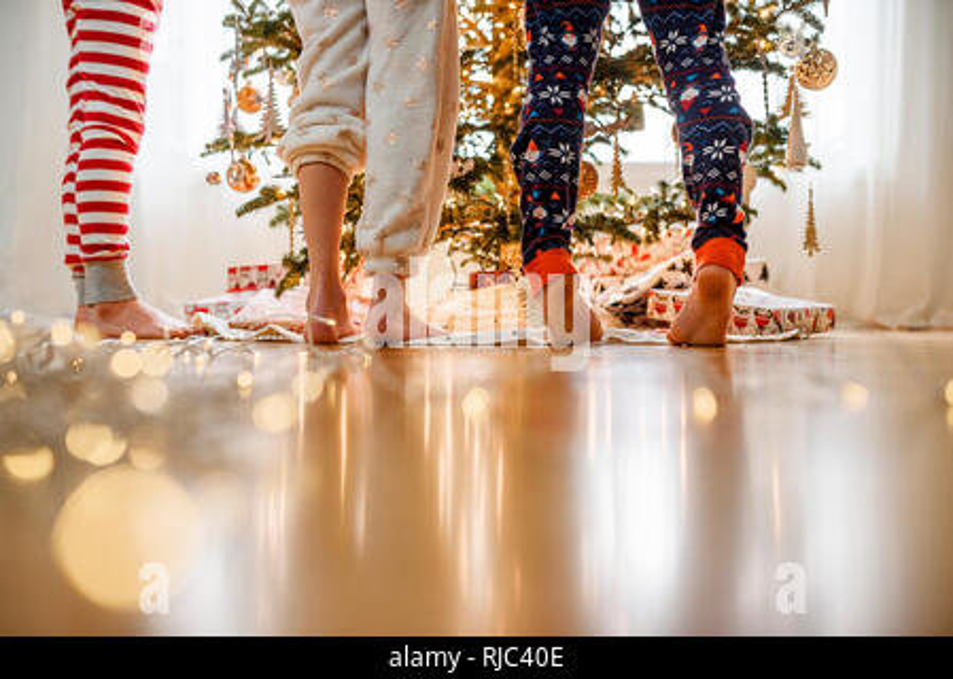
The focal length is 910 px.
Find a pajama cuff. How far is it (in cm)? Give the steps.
Pixel: (319, 160)
Opposite edges: (287, 158), (353, 166)
Apparent span = √((353 − 287)² + (166 − 158)²) = 66 px
Physical span ≈ 9.2 cm
Distance from the camera = focal length × physical span ÷ apparent span = 910 × 9.2 ÷ 66 = 126.8 cm
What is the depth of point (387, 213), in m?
1.196
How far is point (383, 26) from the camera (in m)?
1.205
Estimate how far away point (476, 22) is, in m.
1.948
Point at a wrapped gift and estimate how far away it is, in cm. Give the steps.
Pixel: (754, 312)
Opposite edges: (648, 304), (835, 319)
Apparent span = √((835 − 648)² + (319 − 304)²) = 188 px
Physical span ≈ 34.8 cm
Distance from the camera = focal length × physical span ÷ apparent span = 910 × 34.8 ÷ 188 = 168.4 cm
